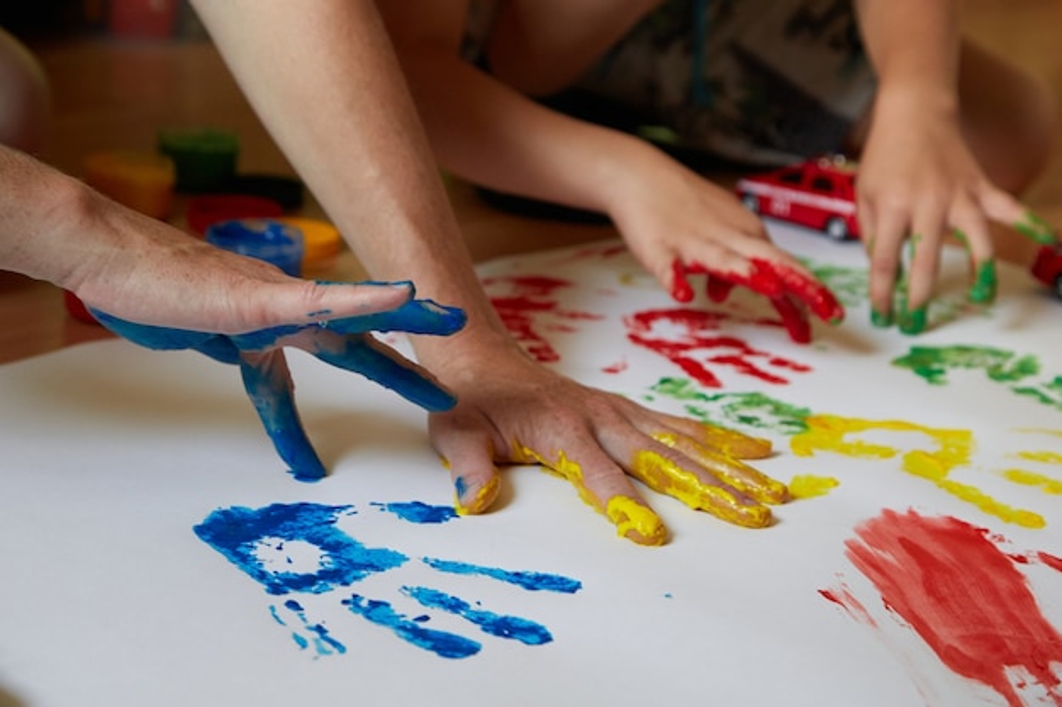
the blue paint container near <262, 241> span: 6 cm
the yellow paint container near <133, 180> real-world length: 6 cm
the blue paint container near <262, 241> distance from the yellow paint container near <133, 180>: 17 cm
